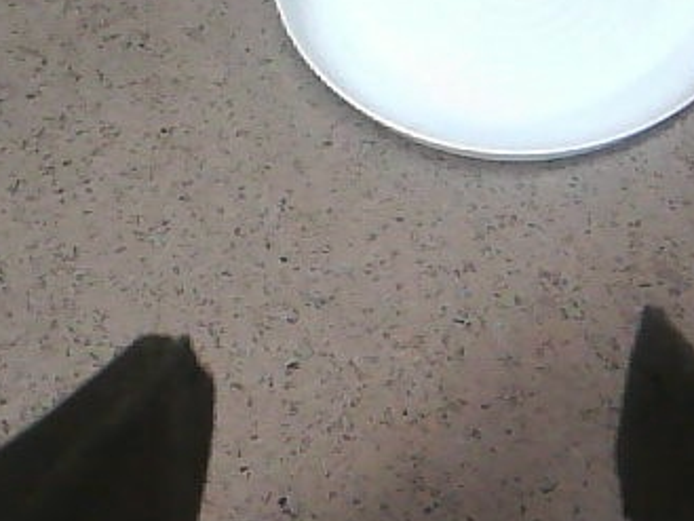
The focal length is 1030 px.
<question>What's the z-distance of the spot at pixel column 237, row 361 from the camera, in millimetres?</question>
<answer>About 338 mm.</answer>
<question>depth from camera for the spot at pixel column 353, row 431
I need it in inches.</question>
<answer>About 12.8 in.</answer>
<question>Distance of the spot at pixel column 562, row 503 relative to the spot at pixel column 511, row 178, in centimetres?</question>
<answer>About 10.9 cm.</answer>
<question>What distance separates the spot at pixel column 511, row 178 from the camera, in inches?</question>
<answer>About 13.9 in.</answer>
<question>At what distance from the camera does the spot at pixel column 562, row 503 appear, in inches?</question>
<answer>About 12.2 in.</answer>
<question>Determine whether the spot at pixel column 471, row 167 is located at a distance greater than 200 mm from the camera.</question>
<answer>Yes.</answer>
